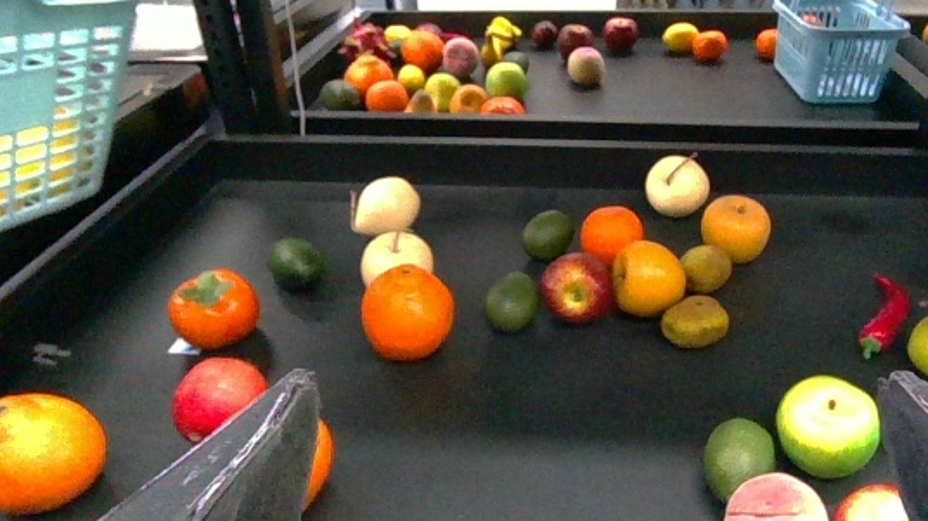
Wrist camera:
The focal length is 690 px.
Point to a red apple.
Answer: column 575, row 288
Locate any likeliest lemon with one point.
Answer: column 679, row 38
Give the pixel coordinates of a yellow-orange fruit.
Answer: column 650, row 276
